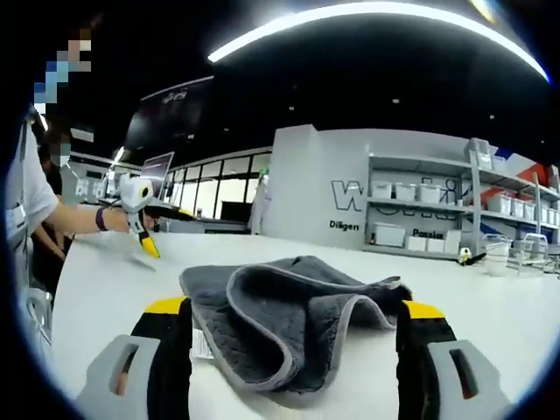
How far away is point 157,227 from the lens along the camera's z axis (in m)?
0.798

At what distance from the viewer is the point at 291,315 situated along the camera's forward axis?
0.590 ft

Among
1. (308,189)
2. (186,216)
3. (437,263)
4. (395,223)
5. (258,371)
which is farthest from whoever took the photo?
(308,189)

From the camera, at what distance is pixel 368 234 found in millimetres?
2491

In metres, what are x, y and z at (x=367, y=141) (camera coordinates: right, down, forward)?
(1.231, -1.259, 2.636)

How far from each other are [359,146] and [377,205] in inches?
39.57

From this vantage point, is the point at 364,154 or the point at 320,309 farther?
the point at 364,154

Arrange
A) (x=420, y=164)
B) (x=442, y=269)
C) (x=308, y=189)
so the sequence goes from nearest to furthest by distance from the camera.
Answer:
(x=442, y=269), (x=420, y=164), (x=308, y=189)

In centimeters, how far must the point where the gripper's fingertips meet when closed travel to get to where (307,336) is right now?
5.5

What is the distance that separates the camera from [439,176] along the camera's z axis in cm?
207.2

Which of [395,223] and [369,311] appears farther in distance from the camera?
[395,223]

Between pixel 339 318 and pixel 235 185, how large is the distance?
4.680 meters

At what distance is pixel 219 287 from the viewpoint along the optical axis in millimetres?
248

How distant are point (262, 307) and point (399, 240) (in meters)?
2.325

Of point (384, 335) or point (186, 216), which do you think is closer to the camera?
point (384, 335)

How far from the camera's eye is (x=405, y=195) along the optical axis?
1.960m

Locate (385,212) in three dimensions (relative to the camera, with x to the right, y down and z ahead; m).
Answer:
(1.361, -0.103, 2.458)

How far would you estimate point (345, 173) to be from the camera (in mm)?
2774

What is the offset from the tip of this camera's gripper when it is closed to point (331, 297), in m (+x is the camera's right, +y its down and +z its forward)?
(0.029, 0.025, 0.047)

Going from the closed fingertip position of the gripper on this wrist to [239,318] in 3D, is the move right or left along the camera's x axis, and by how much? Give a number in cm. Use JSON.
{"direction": "left", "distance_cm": 5.9}

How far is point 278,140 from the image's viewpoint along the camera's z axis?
3138 mm

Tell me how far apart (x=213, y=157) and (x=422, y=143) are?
5.255m

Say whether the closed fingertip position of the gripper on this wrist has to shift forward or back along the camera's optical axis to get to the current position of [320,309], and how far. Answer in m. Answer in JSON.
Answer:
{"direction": "forward", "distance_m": 0.035}

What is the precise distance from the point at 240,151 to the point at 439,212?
4551 mm

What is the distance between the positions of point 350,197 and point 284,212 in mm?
1079

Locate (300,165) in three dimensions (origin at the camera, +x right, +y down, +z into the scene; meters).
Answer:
(0.149, -0.885, 2.989)

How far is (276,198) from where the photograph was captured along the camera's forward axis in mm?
3090
